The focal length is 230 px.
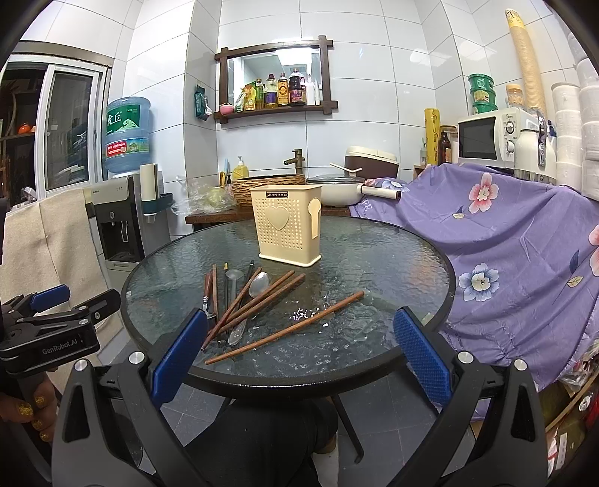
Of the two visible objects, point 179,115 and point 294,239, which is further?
point 179,115

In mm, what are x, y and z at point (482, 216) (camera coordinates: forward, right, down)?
(605, 630, -87)

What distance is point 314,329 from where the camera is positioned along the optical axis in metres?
0.283

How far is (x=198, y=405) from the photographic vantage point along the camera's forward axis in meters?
0.735

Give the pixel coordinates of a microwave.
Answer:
(494,137)

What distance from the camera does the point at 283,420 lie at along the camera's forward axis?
232 mm

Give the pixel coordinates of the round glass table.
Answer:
(393, 262)

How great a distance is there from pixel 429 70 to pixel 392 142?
2.180 feet

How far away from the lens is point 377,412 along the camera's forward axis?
0.684 metres

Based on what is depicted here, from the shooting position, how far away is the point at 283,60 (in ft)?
3.798

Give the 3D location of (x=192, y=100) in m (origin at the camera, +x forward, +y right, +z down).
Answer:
(0.997, -0.586, -0.774)

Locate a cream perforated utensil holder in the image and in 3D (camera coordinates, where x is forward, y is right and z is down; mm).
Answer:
[286, 227], at (454, -24, -28)

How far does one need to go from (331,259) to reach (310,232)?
88 millimetres

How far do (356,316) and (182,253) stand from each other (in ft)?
1.590

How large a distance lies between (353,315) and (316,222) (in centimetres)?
21.5

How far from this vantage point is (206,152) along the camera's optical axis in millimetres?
1248

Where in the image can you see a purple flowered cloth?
(505, 240)

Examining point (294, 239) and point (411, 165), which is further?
point (411, 165)

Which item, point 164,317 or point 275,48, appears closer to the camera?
point 164,317

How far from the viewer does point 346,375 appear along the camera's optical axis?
0.202 m

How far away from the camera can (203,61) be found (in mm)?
1002
